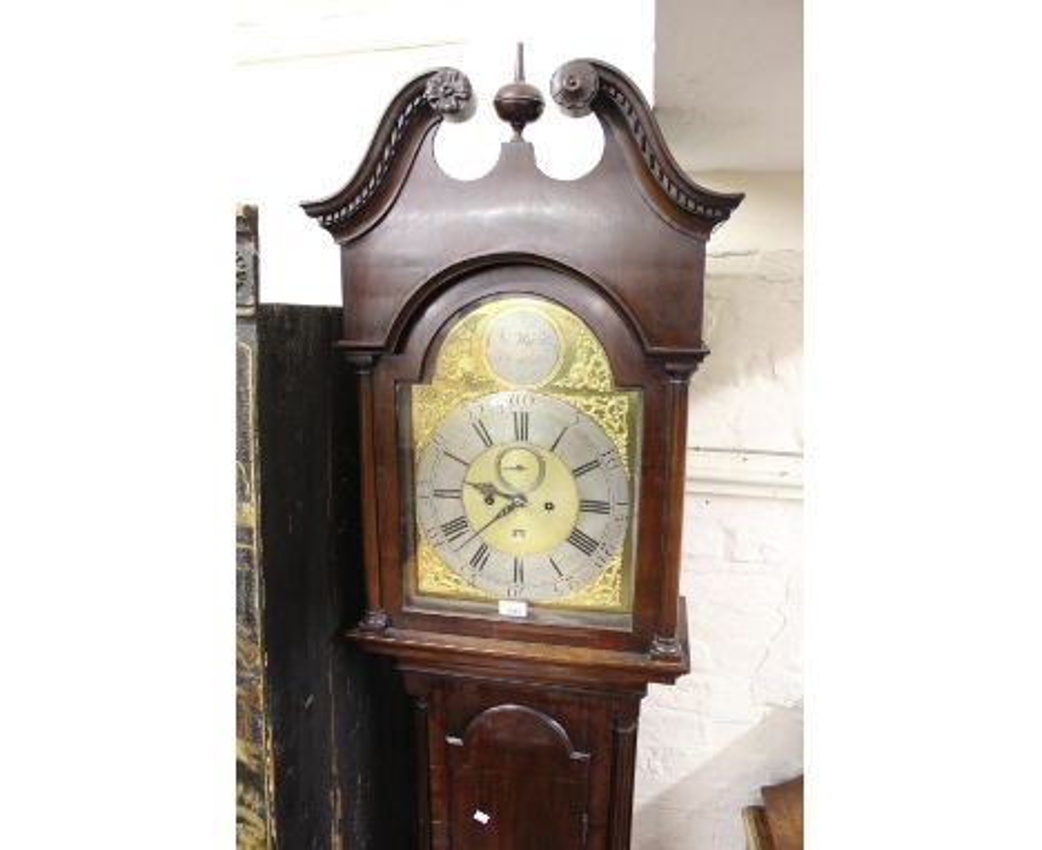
Which has the lower depth value, point <771, 664> or the brass finial at <519, 99>?
[1] point <771, 664> [2] the brass finial at <519, 99>

2

What's the z-distance of point <628, 16> from the camera?
[1] 3.03 m [2] 6.10 m [3] 1.51 m

3

How far do you reckon the brass finial at <519, 99> is from point <628, 16>?
[1] 0.10 m [2] 0.05 m [3] 0.45 m [4] 0.21 m

3

what depth is point <303, 5> at
[1] 1.68 m [2] 0.87 m

1

camera to point <588, 399> distance pls
[1] 2.33 m [2] 0.66 m [3] 0.35 m [4] 1.24 m

4

Distance between point <303, 5> and point <588, 399> please
[1] 1.49 m [2] 1.00 m

2

